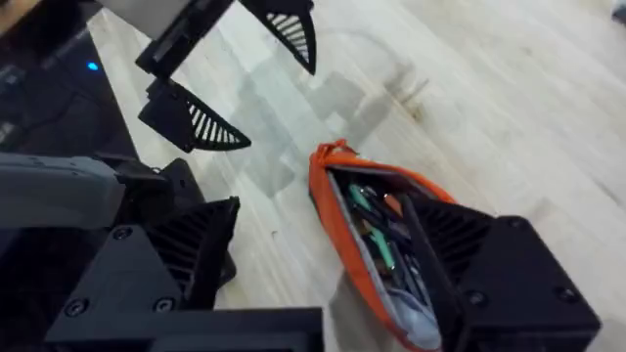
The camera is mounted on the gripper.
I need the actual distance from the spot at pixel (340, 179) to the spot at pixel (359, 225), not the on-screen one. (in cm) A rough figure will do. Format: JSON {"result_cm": 5}
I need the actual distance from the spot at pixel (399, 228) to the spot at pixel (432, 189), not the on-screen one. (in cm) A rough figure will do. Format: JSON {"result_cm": 6}
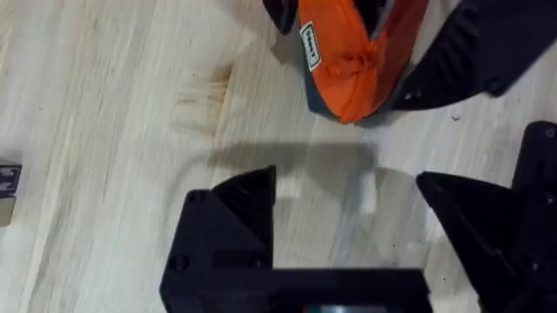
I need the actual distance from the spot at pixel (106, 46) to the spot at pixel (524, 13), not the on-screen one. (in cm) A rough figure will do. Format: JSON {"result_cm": 34}
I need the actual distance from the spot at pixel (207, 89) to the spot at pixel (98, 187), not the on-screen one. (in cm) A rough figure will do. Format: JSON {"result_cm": 15}
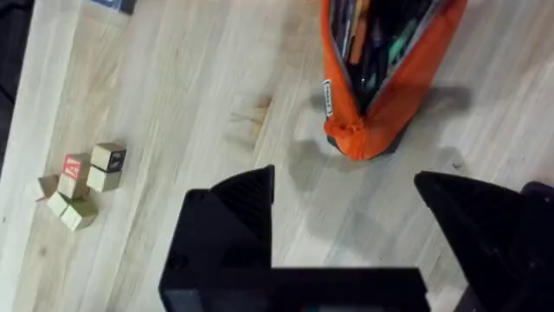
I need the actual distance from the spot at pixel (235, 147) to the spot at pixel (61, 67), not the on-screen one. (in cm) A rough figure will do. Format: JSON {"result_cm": 31}
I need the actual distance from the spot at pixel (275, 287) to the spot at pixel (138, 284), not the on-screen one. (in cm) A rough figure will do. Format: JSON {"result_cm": 45}
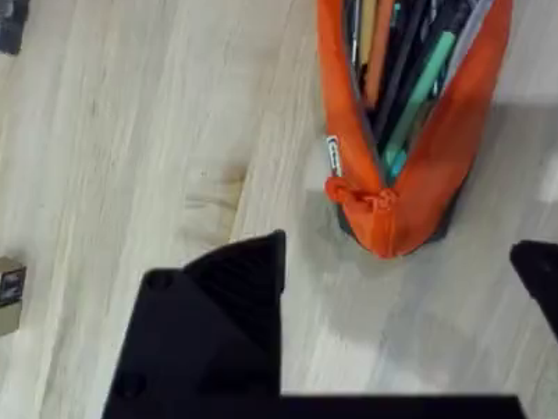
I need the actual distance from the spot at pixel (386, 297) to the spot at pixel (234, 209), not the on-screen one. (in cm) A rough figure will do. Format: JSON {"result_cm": 14}
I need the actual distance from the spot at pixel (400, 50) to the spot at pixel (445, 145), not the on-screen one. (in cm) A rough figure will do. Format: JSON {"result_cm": 8}
